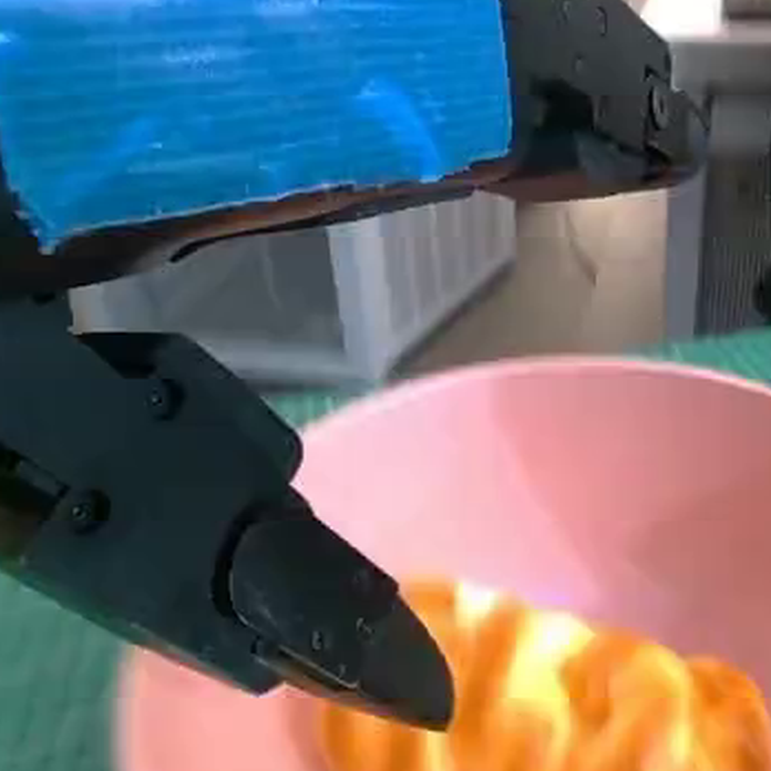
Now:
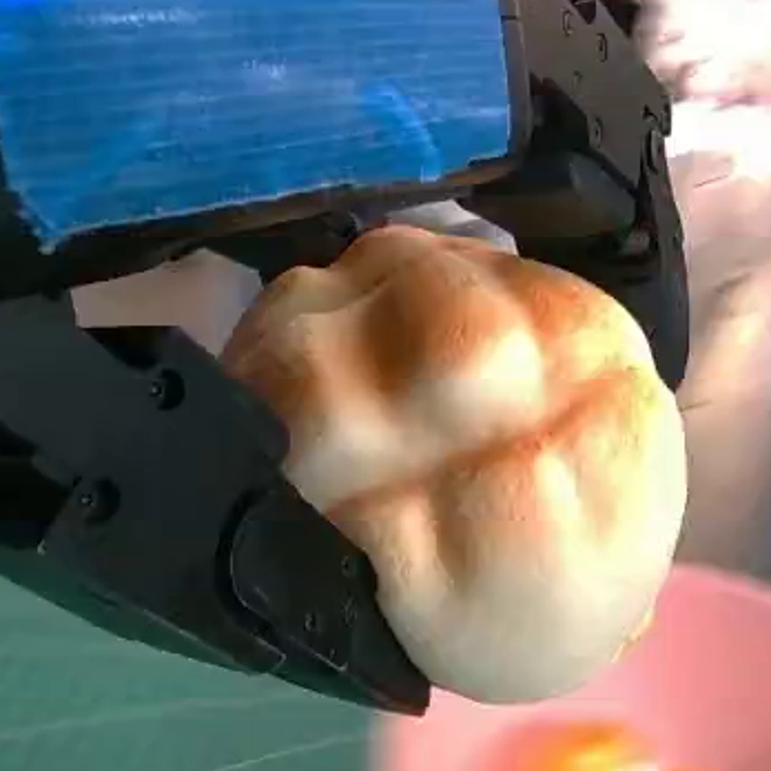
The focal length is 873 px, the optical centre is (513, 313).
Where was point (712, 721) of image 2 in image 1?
[584, 514]
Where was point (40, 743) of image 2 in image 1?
out of view
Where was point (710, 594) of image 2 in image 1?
[544, 384]
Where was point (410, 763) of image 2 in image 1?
[174, 696]
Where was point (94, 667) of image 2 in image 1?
out of view
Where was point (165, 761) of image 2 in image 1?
[6, 739]
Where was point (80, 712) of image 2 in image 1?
out of view
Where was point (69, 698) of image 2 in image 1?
out of view
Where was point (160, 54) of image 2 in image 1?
on the gripper
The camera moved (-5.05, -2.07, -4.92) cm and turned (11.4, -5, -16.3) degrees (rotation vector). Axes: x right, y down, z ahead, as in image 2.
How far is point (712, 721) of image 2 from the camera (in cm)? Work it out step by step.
Match in image 1: (584, 514)
Lens distortion: small
Corrected for the turn = (584, 514) rotated by (-11.4, 5, 16.3) degrees = (578, 733)
Disparity in x = 578 - 712 = -134 px
Pixels from centre = 578 - 513 = 65 px
Depth = (focal length * move right - pixels from centre * move ahead) / disparity = (873 * (-5.05) - 65 * (-4.92)) / (-134) = (-4408.65 - (-319.8)) / (-134) = -4088.85 / (-134) = 30.5 cm
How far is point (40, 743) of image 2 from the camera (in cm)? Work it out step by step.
Match in image 1: out of view, so can't triangulate
Estimated depth ~ 30.0 cm
